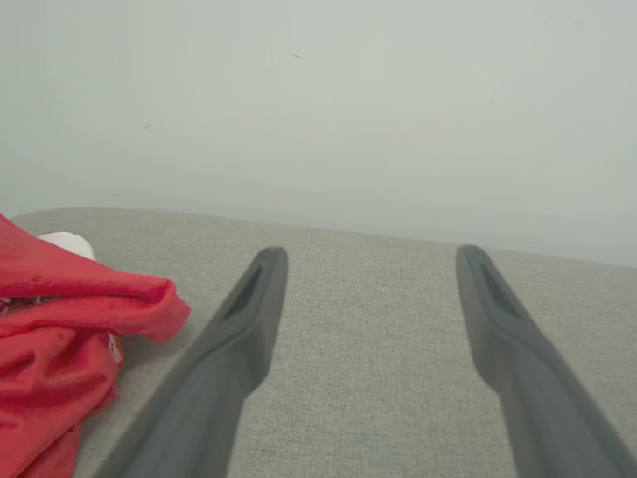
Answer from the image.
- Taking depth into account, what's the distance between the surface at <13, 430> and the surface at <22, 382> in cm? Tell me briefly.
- Somewhere around 2.1 cm.
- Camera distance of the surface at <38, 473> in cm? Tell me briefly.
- Somewhere near 21.5 cm.
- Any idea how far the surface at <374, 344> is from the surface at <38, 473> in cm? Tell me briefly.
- Just about 19.7 cm.
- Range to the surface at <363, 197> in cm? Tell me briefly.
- Depth: 62.1 cm.
